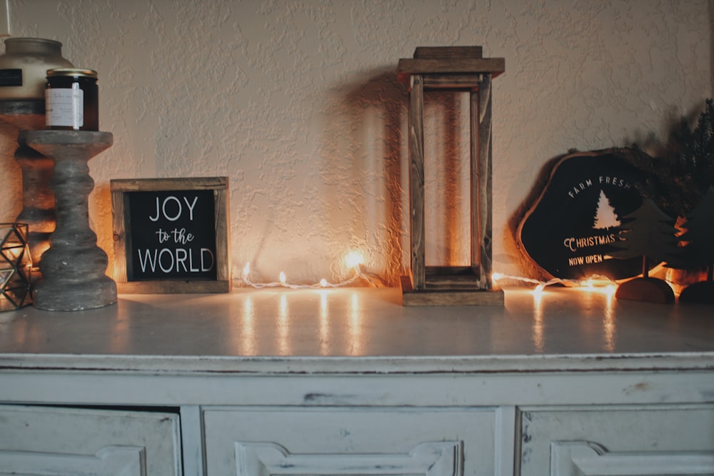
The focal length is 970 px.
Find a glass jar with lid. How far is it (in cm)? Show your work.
Location: (72, 99)
Opposite edges: (68, 68), (76, 130)
Apparent span = sqrt((76 - 68)^2 + (130 - 68)^2) = 63 px
Real span ≈ 9.5 cm
Depth = focal length * real span / apparent span = 970 * 9.5 / 63 = 146.3 cm
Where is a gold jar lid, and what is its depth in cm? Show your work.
Location: (72, 72)
Opposite edges: (47, 71), (96, 74)
Apparent span = sqrt((96 - 47)^2 + (74 - 71)^2) = 49 px
Real span ≈ 7.5 cm
Depth = focal length * real span / apparent span = 970 * 7.5 / 49 = 148.5 cm
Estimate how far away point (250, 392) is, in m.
1.250
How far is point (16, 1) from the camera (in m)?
1.647
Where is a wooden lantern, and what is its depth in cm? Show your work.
Location: (479, 91)
Opposite edges: (451, 46), (451, 303)
Apparent span = 303 - 46 = 257 px
Real span ≈ 39.2 cm
Depth = focal length * real span / apparent span = 970 * 39.2 / 257 = 148.0 cm
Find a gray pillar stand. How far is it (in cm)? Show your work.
Location: (73, 228)
Opposite edges: (68, 130), (76, 309)
Apparent span = sqrt((76 - 68)^2 + (309 - 130)^2) = 179 px
Real span ≈ 27.6 cm
Depth = focal length * real span / apparent span = 970 * 27.6 / 179 = 149.6 cm
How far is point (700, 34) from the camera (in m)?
1.610
